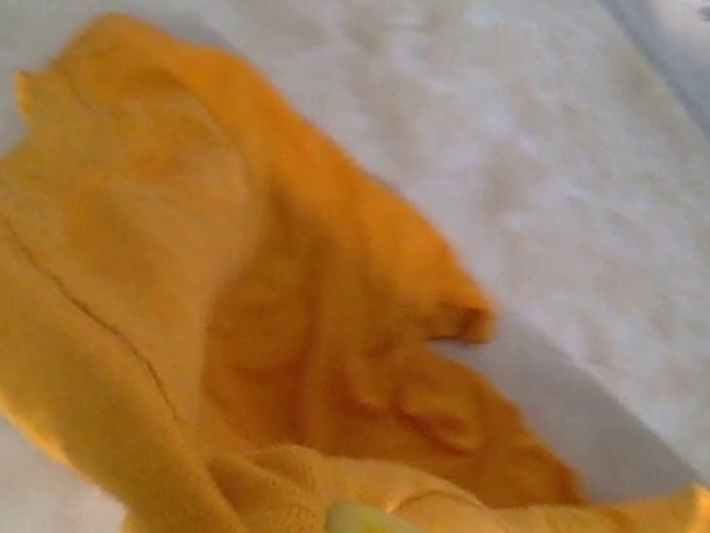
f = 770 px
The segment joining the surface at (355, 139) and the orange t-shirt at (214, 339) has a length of 5.8 in.
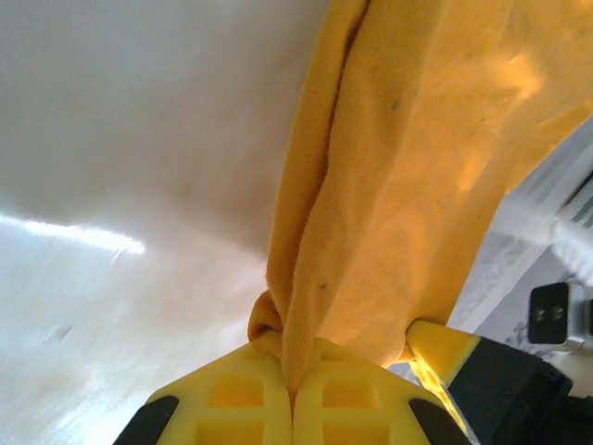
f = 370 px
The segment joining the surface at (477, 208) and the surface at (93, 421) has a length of 8.0 in.
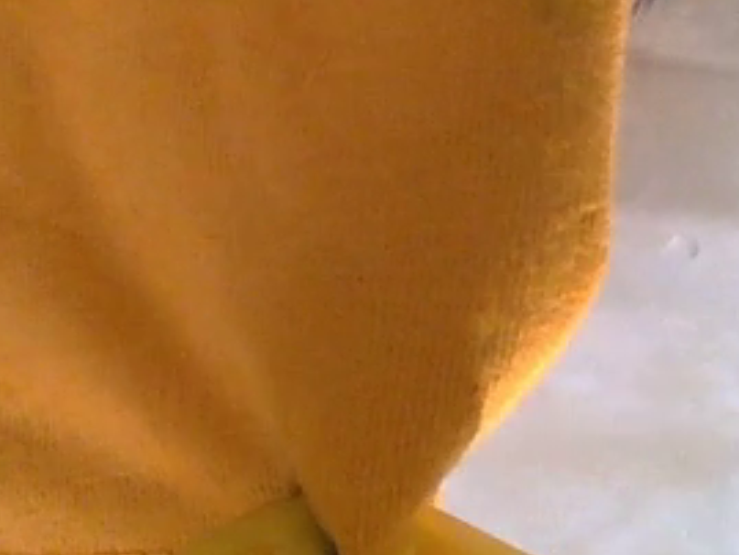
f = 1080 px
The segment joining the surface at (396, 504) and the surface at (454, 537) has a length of 0.3 in.
